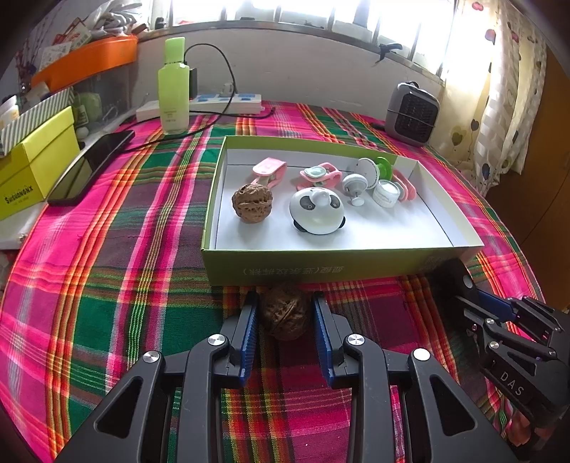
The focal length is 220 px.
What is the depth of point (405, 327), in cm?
12.9
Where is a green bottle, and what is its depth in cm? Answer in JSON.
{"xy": [175, 74], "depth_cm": 20.8}
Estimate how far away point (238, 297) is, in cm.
13.0
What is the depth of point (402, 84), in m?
0.322
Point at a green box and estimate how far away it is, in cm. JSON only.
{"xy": [408, 238], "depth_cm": 18.7}
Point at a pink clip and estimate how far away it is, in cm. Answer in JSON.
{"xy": [270, 171], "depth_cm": 17.8}
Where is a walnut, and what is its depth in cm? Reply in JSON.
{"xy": [285, 309], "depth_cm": 10.4}
